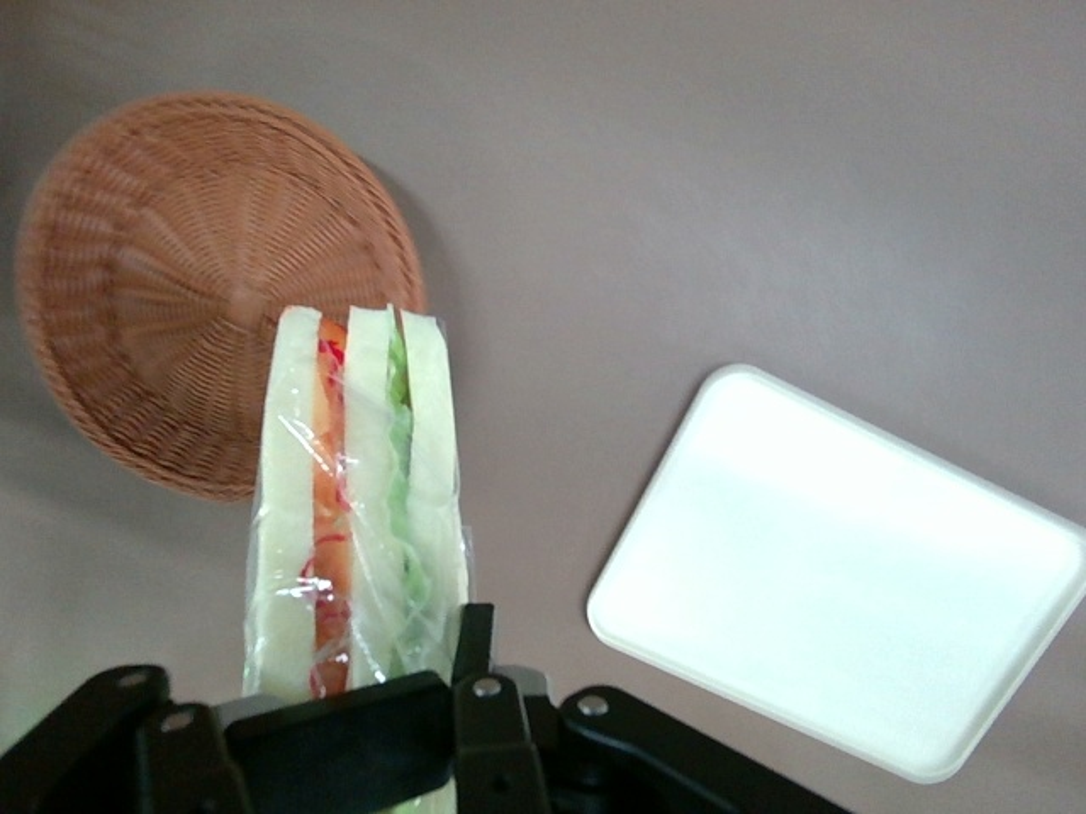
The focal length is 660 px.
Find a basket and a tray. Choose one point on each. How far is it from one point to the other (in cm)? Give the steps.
Basket: pixel (185, 280), depth ≈ 51.3 cm
Tray: pixel (847, 575), depth ≈ 56.8 cm
Difference in the image plane ≈ 59.6 cm
Depth difference = 56.8 - 51.3 = 5.5 cm
Straight-line distance = sqrt(difference in the image plane^2 + depth difference^2) = sqrt(59.6^2 + 5.5^2) = 59.9 cm
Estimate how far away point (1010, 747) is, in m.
0.60
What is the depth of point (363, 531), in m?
0.15
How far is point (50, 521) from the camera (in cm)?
56.8
